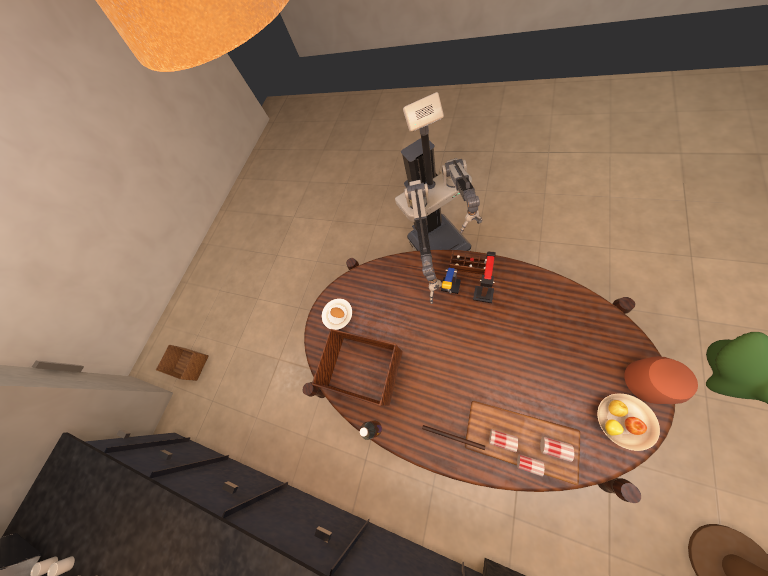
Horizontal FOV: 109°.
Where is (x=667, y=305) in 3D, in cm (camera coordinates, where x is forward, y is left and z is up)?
(241.5, -248.5, -15.3)

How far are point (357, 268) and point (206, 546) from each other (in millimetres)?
2023

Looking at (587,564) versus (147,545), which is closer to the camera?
(147,545)

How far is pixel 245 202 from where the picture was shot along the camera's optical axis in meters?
4.200

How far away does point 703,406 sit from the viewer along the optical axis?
6.914ft

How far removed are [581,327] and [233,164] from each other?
5.004 m

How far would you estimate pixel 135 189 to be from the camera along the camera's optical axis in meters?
3.220

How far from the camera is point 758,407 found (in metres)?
2.035

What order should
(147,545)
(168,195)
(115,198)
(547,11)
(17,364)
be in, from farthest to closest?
1. (547,11)
2. (168,195)
3. (115,198)
4. (17,364)
5. (147,545)

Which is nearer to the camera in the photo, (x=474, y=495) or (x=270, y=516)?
(x=270, y=516)

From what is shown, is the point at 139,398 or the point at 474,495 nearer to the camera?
the point at 474,495

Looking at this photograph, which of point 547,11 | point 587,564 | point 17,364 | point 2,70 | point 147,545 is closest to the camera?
point 147,545

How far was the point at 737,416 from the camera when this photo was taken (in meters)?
2.043

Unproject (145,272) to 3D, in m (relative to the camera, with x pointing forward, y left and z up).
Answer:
(3.457, 2.992, 0.194)

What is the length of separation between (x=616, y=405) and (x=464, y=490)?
4.542ft

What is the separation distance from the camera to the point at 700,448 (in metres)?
2.023

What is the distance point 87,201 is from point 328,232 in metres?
2.467

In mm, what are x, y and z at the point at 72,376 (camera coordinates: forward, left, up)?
(2717, 3072, -873)

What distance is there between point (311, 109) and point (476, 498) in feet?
18.781

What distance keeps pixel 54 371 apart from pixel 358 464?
10.229ft

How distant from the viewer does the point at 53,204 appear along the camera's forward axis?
2.632 metres

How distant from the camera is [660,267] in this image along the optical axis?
2543 millimetres

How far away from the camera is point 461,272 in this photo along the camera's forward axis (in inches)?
83.08
